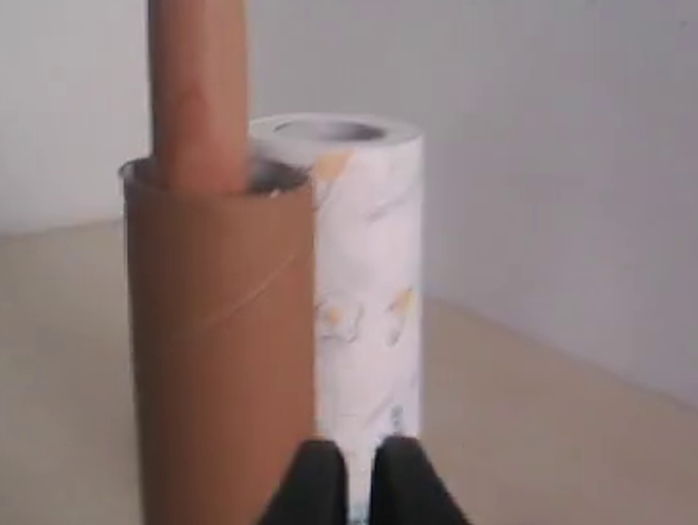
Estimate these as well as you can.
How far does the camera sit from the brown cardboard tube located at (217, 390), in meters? 0.24
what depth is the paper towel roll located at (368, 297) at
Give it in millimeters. 400
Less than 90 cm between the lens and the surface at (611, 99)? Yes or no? Yes
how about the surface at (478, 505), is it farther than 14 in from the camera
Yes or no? Yes
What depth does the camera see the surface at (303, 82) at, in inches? 39
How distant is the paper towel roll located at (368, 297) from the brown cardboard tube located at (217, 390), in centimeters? 17
